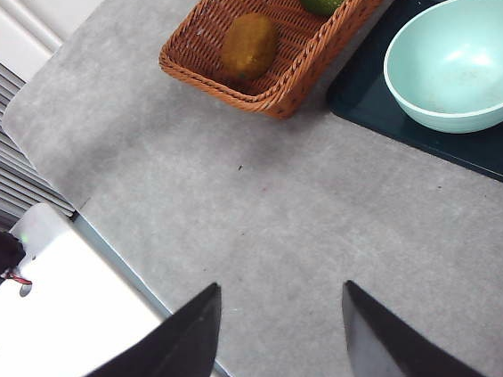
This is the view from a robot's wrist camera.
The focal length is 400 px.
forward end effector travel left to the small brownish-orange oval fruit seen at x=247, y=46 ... 0.354 m
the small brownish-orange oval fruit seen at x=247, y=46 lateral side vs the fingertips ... Left
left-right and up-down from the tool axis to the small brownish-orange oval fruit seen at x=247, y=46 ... Left 0.034 m; up 0.068 m
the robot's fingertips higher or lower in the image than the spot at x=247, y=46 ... Lower
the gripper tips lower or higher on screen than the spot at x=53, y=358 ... Higher
